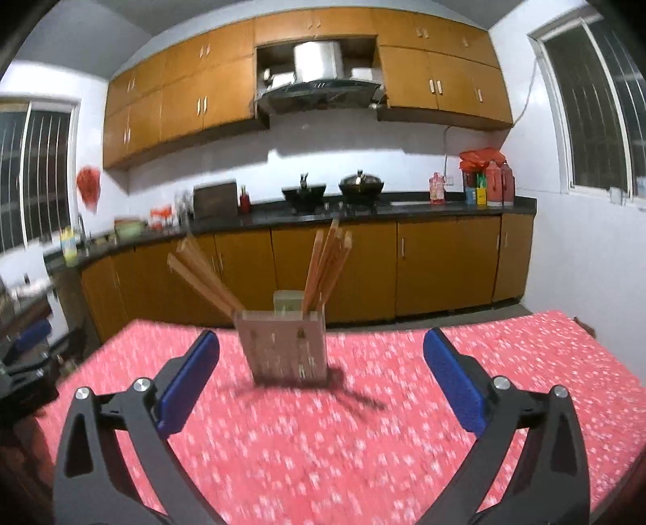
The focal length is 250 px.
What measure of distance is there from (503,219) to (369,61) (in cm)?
167.5

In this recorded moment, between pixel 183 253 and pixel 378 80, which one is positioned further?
pixel 378 80

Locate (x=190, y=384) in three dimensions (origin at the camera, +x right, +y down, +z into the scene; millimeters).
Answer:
(-51, 46, 78)

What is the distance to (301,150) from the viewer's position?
1.840m

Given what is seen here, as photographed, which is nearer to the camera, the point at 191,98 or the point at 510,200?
the point at 191,98

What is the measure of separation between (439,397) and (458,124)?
7.105 ft

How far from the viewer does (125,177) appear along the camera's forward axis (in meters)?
1.869

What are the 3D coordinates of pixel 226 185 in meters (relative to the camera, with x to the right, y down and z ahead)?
(-0.800, -0.654, 1.895)

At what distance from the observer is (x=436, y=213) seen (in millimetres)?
1393

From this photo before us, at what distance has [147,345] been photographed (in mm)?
469

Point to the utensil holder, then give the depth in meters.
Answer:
(282,347), 0.345 meters

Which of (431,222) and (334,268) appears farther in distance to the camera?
(431,222)

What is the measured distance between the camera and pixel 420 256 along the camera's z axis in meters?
1.471

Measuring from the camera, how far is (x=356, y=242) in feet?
4.788

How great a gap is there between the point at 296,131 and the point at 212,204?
3.049 feet

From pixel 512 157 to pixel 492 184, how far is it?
41.5 centimetres

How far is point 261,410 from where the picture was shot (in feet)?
1.053

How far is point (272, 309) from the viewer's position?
1602 millimetres
